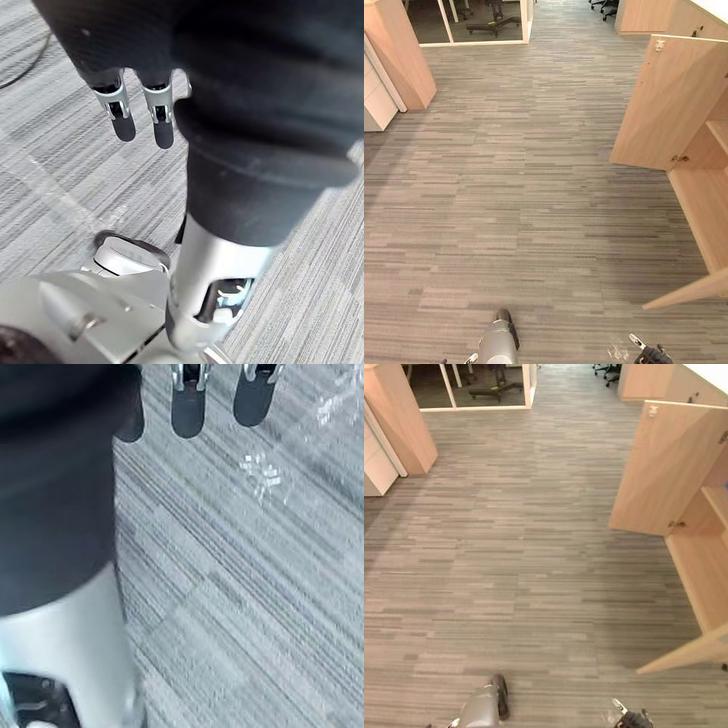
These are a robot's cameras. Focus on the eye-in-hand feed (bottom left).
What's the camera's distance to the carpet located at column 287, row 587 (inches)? about 22.0 in
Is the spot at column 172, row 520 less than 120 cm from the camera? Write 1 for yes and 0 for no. 1
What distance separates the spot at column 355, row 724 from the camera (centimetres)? about 54.0 cm
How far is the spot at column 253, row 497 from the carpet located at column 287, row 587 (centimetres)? about 13.1 cm
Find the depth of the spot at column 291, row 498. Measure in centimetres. about 55.6 cm
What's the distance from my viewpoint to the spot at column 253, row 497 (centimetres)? about 57.2 cm
